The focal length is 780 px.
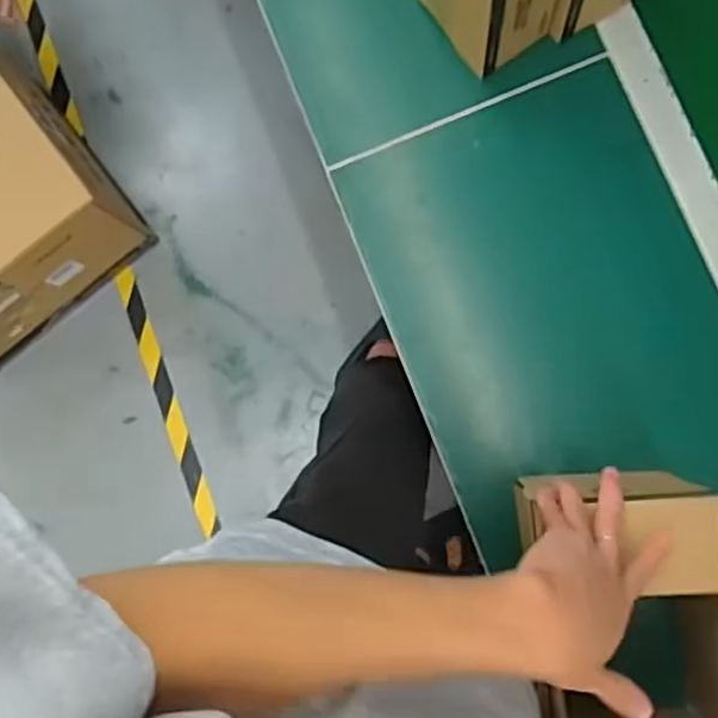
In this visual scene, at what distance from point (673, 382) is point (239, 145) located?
1081 mm

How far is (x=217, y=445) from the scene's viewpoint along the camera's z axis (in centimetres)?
153.5

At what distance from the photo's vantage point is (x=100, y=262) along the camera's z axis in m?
1.488

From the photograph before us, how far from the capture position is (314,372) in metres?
1.572

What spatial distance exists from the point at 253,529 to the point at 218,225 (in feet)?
3.812

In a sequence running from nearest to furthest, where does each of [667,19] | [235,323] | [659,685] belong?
[659,685] < [667,19] < [235,323]

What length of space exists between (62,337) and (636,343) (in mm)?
1173

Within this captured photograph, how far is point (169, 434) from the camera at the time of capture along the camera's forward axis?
1542 mm

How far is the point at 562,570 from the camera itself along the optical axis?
0.459 meters

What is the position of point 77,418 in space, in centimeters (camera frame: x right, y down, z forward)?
(-57.0, 11.7, 158.0)

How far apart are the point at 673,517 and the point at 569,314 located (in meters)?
0.342

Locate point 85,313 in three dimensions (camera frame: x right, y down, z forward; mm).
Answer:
(-552, -94, 1559)

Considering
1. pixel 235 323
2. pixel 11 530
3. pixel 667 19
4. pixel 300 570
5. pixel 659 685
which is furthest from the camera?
pixel 235 323

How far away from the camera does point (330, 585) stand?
415mm

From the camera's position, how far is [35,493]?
1573mm

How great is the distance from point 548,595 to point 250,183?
1299 millimetres

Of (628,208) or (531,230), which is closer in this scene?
(628,208)

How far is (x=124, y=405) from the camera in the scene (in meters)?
1.564

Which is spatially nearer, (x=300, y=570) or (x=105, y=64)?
(x=300, y=570)

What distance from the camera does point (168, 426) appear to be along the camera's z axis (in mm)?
1546

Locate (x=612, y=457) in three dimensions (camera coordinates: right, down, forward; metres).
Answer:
(0.280, 0.107, 0.863)

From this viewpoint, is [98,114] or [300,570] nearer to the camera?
[300,570]

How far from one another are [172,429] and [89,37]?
2.895 feet
